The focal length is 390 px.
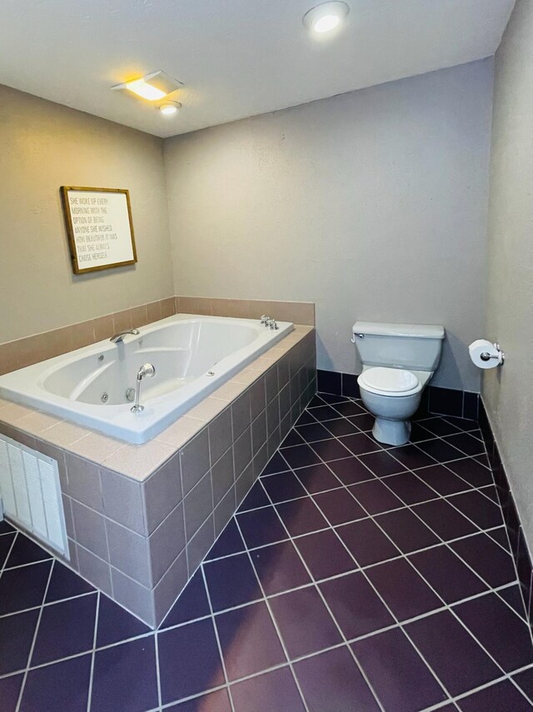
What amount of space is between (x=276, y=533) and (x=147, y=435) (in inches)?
29.5

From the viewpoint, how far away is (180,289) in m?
3.49

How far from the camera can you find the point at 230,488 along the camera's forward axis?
1.82m

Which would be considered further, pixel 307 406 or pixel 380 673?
pixel 307 406

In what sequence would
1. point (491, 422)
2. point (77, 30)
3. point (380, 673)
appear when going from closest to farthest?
1. point (380, 673)
2. point (77, 30)
3. point (491, 422)

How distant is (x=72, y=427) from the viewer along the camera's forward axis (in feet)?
5.14

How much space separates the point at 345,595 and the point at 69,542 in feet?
3.54

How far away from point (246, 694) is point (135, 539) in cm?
56

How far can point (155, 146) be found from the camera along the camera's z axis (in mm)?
3135

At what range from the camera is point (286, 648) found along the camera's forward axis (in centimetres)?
126

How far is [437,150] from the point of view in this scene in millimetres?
2338

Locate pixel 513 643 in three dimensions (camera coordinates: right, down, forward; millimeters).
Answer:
(778, 905, 1228)

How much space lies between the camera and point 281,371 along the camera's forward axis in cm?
241

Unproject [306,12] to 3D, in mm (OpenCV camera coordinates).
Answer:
(164, -1397, 1583)

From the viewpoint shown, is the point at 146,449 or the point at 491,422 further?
the point at 491,422

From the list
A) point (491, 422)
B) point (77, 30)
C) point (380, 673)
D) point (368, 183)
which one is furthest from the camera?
point (368, 183)

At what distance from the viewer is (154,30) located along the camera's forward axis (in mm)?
1653

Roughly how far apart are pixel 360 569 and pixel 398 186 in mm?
2195

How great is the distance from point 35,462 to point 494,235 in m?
2.43

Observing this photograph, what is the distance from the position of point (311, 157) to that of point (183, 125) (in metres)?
1.01

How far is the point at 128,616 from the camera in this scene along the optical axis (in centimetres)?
138

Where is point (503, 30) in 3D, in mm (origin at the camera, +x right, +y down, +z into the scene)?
(1112, -1528, 1829)
